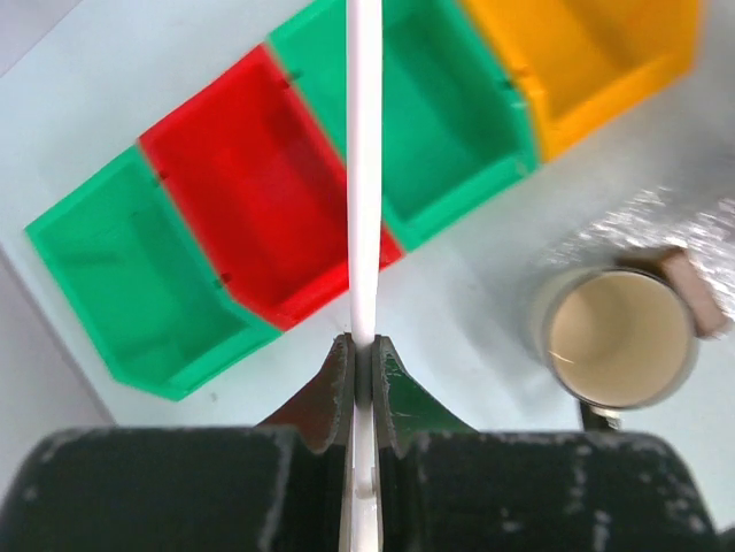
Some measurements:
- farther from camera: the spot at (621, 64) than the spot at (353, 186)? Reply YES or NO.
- YES
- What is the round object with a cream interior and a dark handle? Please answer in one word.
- Mug
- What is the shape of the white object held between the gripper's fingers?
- Long, thin and straight
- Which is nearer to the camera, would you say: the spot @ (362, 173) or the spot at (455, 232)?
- The spot @ (362, 173)
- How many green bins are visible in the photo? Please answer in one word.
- Two
